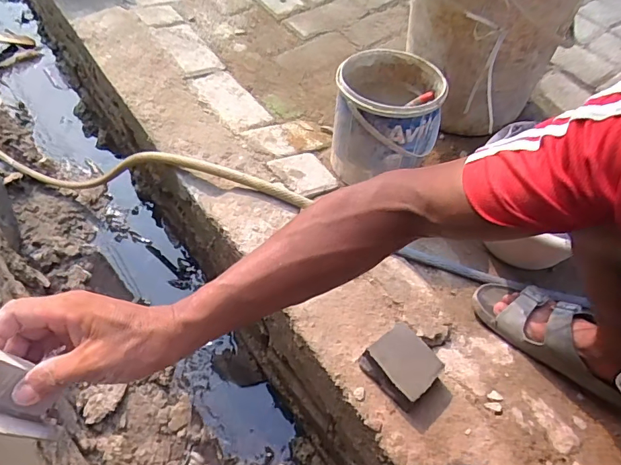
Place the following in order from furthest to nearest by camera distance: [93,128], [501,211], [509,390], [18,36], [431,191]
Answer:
1. [18,36]
2. [93,128]
3. [509,390]
4. [431,191]
5. [501,211]

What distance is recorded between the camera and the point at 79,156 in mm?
1266

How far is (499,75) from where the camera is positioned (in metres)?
0.745

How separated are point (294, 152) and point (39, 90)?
99.5 cm

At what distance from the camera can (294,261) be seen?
1.218ft

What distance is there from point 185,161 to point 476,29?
1.716ft

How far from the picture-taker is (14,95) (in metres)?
1.345

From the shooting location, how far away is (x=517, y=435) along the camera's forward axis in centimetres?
55.4

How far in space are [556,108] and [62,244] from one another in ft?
3.847

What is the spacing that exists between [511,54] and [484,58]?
4.3 cm

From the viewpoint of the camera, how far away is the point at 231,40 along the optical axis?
1030 millimetres

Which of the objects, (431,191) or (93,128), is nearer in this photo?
(431,191)

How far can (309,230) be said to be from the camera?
14.98 inches

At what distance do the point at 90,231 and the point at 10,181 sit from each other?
24.8cm

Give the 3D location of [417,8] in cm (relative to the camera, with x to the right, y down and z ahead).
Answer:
(18.6, -38.8, 76.6)

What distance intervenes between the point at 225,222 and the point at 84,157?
2.544 feet

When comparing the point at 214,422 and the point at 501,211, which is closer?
the point at 501,211

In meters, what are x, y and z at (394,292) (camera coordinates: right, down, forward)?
(0.126, 0.091, 0.667)

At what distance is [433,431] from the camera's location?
54.0 cm

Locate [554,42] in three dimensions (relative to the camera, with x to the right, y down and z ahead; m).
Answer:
(0.412, -0.320, 0.746)

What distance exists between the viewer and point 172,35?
1.002 metres

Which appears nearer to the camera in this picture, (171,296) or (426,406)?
(426,406)

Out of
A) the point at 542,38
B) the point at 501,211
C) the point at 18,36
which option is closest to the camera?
the point at 501,211
